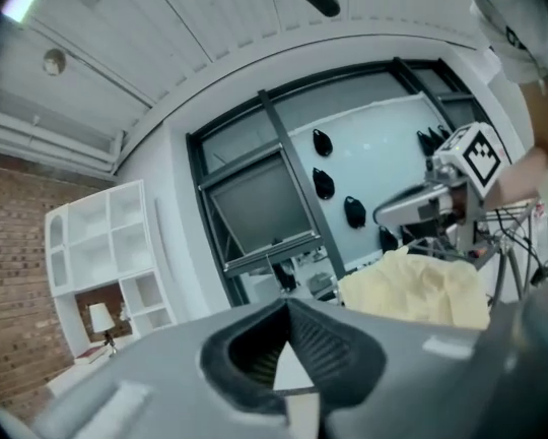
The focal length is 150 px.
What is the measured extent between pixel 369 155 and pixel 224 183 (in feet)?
4.228

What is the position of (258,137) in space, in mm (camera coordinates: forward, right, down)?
(1417, -162, -811)

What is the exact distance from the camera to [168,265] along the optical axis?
106.0 cm

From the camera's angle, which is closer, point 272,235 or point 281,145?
point 281,145

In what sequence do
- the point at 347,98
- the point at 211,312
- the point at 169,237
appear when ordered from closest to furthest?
the point at 211,312, the point at 169,237, the point at 347,98

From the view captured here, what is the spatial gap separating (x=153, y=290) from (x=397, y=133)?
2.372 metres

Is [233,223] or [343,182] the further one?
[233,223]

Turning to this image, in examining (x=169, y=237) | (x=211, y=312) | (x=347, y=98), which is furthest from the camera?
(x=347, y=98)

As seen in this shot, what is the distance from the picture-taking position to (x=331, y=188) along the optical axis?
110.6cm

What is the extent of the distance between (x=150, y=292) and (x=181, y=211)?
2.172ft

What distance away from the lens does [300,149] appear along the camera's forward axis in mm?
1225

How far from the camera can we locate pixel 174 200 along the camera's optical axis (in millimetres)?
1090

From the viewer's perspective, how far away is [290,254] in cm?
110.3

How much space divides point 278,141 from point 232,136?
2.051 ft

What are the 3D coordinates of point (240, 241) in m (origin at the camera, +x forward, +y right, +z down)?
(1.518, -0.343, 0.219)

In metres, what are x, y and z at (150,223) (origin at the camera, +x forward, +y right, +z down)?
(0.934, -0.875, 0.023)

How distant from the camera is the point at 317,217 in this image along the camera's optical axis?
104.6cm

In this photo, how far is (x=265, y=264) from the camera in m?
1.145

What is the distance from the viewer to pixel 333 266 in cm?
99.0

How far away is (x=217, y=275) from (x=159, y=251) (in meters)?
0.487

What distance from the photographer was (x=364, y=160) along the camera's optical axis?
108.1 centimetres

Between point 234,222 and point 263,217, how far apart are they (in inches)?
11.61
